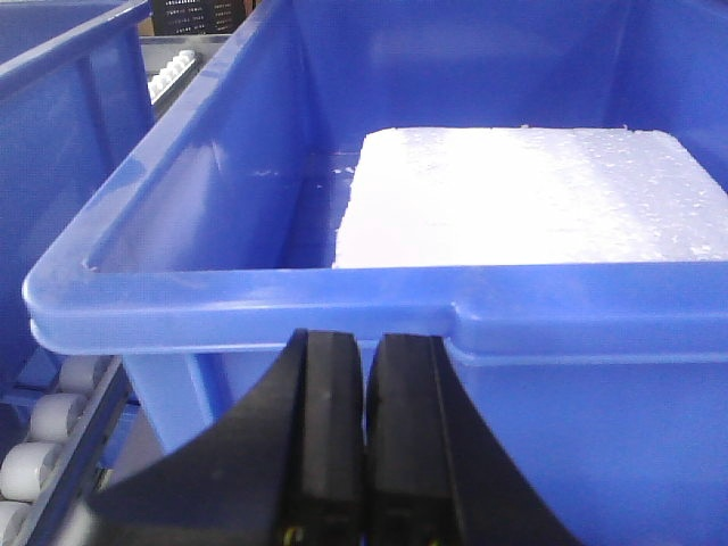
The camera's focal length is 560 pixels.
Q1. Is the spot at (413, 332) more remote from the camera than the spot at (352, 64)?
A1. No

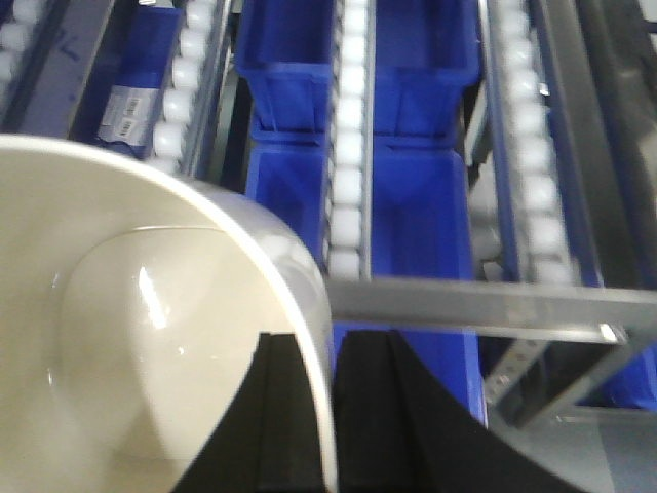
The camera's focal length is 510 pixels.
Q2. Is the spot at (203, 255) more remote from the camera than the spot at (267, 344)?
A2. Yes

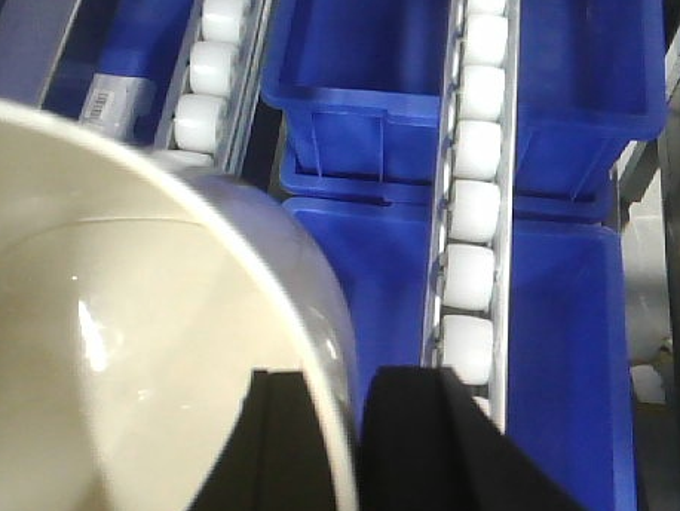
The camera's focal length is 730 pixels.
Q3. Is the roller rails seen at (471, 141) more remote from the camera than the spot at (314, 63)?
A3. No

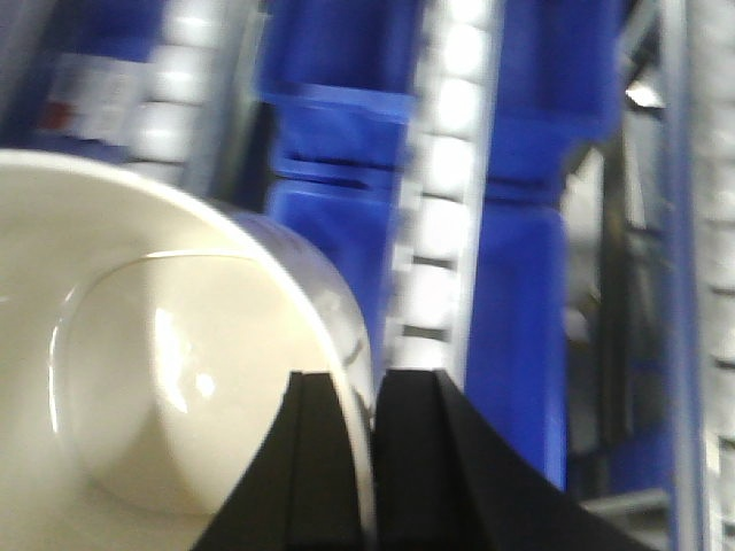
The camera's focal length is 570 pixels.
Q4. Is the glossy cream-white bin seen at (149, 367) more remote from the camera than the spot at (82, 198)?
A4. Yes

